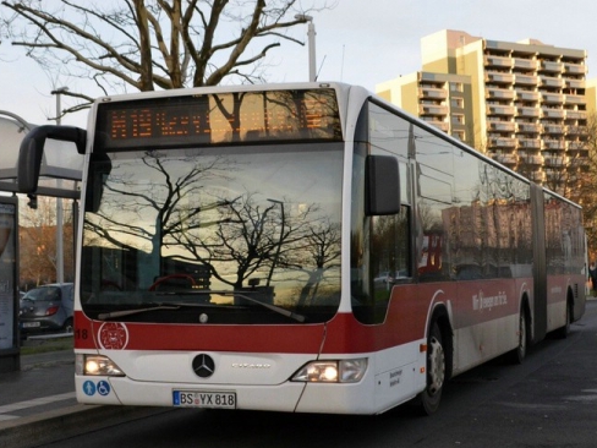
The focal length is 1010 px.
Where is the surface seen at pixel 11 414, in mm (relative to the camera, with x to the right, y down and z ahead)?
(-2721, 1804, 9526)

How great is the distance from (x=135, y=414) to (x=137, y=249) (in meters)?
2.94

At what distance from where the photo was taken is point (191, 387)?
7987 mm

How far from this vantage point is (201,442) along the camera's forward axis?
29.2 feet

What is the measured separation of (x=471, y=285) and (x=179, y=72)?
1009cm

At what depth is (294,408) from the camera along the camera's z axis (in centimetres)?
775

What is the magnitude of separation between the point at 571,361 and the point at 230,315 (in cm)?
997

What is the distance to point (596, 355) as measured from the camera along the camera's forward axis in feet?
57.8

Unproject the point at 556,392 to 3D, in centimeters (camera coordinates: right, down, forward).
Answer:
(312, 204, 1229)

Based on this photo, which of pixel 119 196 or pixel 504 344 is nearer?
pixel 119 196

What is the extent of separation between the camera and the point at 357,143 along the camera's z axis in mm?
8190

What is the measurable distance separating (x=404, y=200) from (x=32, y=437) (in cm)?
401

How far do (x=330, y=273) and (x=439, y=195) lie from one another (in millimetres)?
3426

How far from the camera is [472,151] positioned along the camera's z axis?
13.2m

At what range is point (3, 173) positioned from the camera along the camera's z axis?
41.1ft

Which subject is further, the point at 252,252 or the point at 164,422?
the point at 164,422

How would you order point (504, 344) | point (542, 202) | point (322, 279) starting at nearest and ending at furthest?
point (322, 279) → point (504, 344) → point (542, 202)

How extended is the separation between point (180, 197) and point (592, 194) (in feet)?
200

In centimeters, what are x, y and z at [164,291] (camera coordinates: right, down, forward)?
(-108, 55, 814)

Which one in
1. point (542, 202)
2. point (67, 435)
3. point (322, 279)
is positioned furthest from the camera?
point (542, 202)

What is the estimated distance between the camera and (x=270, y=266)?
7.94 metres

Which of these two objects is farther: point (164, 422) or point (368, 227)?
point (164, 422)

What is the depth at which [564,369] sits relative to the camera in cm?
1522
